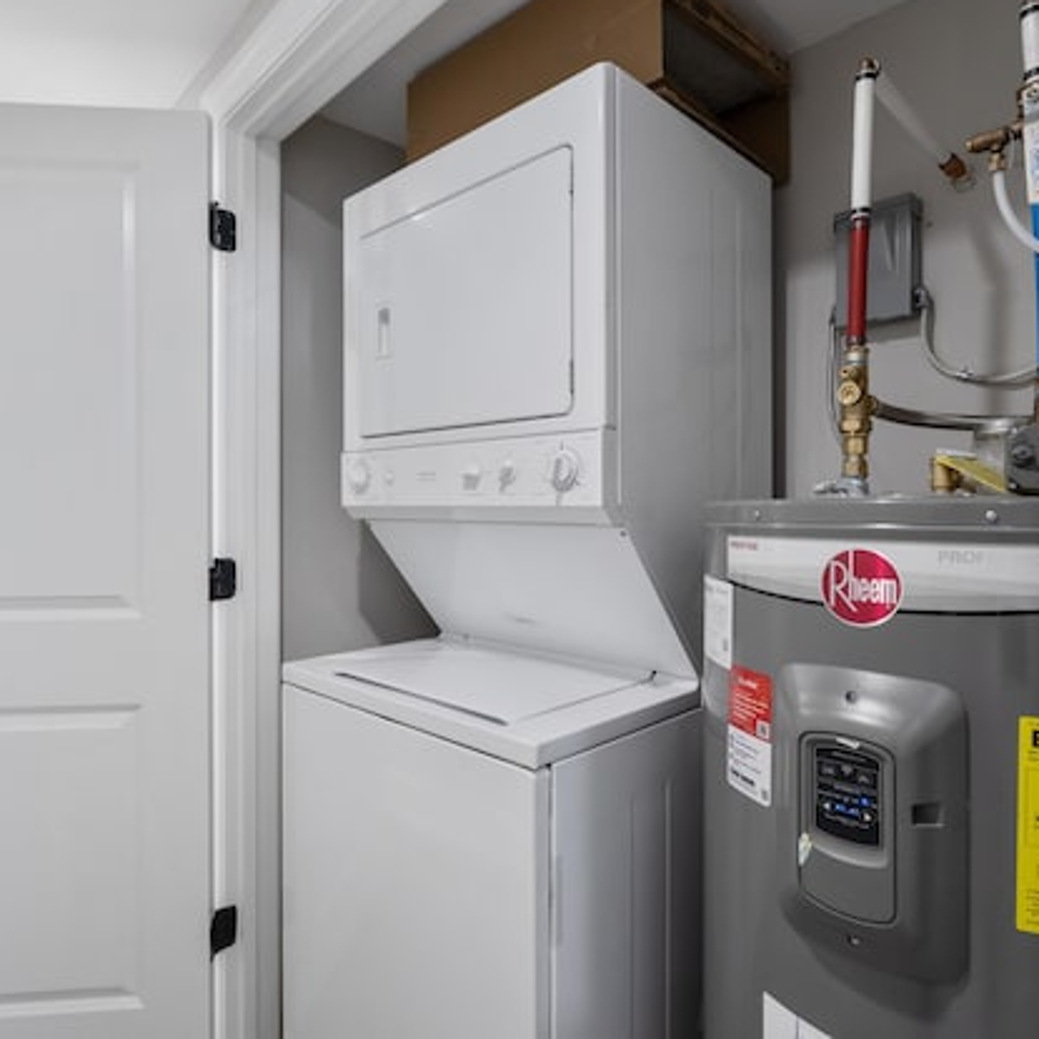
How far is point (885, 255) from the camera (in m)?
1.579
